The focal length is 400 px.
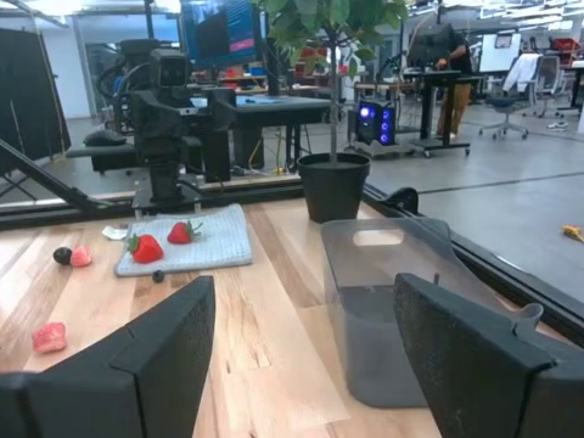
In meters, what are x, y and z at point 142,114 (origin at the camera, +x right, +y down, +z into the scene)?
(-0.197, -0.137, 0.511)

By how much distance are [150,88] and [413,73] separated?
14.050 ft

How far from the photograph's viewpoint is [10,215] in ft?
2.229

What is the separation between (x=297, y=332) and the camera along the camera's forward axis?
0.391 meters

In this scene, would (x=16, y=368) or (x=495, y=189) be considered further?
(x=495, y=189)

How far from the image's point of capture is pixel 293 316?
16.34 inches

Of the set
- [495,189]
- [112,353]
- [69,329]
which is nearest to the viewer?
[112,353]

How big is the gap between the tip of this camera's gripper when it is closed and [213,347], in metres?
0.291

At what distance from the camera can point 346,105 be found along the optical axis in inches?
196.70

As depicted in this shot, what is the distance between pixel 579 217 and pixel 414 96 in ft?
9.129

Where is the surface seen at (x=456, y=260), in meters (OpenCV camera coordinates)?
(0.165, 0.042, 0.410)

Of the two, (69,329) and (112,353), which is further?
(69,329)

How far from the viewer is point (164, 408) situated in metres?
0.070

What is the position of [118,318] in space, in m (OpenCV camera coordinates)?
(-0.186, 0.106, 0.413)

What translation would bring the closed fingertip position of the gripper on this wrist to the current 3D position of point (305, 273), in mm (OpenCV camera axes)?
(13, 49, 393)

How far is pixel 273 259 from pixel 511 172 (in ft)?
13.822

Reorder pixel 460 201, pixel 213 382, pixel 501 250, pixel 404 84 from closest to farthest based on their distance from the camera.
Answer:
pixel 213 382, pixel 501 250, pixel 460 201, pixel 404 84

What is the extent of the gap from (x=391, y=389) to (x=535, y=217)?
3220 mm

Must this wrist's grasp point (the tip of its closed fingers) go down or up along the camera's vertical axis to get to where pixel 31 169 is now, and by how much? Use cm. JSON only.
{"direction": "up", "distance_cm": 10.2}

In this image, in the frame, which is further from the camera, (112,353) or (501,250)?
(501,250)

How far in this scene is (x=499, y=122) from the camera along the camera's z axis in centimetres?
582.0

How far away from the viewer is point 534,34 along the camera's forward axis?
490.0 centimetres

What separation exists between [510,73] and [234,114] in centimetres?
547.6

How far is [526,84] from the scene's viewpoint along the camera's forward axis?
16.427 feet

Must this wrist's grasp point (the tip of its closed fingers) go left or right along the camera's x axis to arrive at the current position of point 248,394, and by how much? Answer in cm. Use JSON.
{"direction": "left", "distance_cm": 3.9}

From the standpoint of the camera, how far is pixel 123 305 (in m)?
0.435

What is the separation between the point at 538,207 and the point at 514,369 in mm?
3653
